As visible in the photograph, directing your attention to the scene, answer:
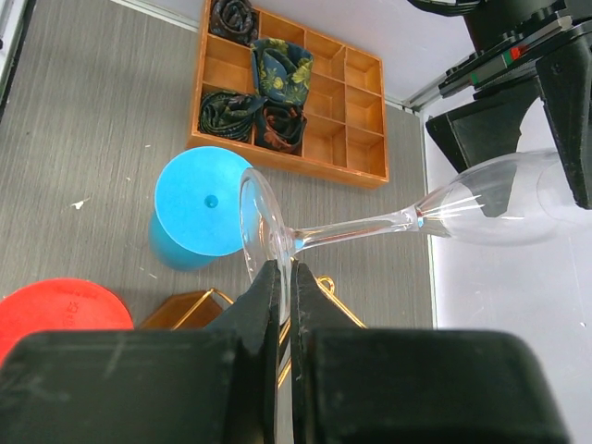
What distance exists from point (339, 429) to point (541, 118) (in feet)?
2.32

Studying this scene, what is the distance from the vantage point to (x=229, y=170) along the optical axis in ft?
0.84

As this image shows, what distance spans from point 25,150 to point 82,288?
34.4 centimetres

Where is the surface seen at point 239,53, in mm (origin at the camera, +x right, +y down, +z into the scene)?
(-82, -274, 571)

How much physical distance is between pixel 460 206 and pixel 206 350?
0.604ft

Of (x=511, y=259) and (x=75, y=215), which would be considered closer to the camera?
(x=75, y=215)

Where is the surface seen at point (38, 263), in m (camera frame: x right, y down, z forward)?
(-0.297, 0.043, 0.423)

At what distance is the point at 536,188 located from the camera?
193mm

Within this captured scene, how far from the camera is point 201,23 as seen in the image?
0.56 meters

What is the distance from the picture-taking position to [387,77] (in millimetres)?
763

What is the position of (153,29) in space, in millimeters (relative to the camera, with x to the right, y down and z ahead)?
(-214, -305, 558)

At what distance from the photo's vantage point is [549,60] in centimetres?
17.7

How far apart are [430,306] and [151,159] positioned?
0.55 m

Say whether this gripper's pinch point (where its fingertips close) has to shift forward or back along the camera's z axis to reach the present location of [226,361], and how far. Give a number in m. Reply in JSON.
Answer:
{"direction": "back", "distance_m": 0.113}

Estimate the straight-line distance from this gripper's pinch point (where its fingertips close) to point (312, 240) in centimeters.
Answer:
2.2

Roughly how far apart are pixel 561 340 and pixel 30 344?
2.106 feet

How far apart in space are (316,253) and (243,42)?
1.166 ft

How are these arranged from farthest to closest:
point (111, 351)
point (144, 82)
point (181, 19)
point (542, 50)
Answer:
point (181, 19) → point (144, 82) → point (542, 50) → point (111, 351)

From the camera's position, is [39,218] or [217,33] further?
[217,33]

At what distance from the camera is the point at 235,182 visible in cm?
25.7

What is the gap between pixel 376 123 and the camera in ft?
2.23

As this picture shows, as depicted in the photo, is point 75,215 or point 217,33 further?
point 217,33

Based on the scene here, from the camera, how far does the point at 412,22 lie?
631 mm

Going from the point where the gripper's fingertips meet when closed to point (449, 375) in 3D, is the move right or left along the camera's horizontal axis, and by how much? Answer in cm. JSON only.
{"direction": "right", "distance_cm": 1.6}

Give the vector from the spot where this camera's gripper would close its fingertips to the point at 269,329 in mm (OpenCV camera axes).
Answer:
(-3, 5, -69)

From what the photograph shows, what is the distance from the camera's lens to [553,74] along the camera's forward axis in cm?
17.7

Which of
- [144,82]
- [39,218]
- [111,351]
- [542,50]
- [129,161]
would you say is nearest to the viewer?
[111,351]
